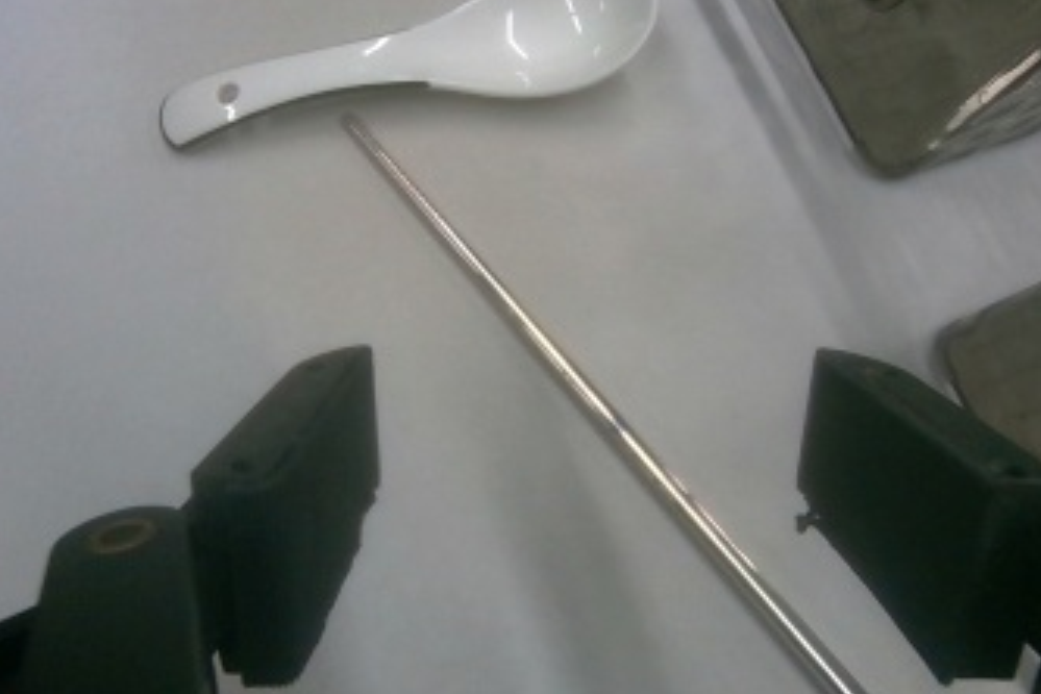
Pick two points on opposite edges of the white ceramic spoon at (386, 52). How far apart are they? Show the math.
Real size ≈ 12.0 cm
Endpoints: (200, 78), (656, 16)
Size in pixels = √((656 - 200)² + (78 - 16)²) = 460 px
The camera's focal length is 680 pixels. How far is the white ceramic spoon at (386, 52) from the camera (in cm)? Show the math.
Distance = focal length × real size / size in pixels = 680 × 12.0 / 460 = 17.7 cm
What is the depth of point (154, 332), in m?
0.164
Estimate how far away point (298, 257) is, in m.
0.174
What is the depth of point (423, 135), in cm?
18.8
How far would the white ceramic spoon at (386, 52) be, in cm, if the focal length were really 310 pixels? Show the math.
Distance = focal length × real size / size in pixels = 310 × 12.0 / 460 = 8.1 cm
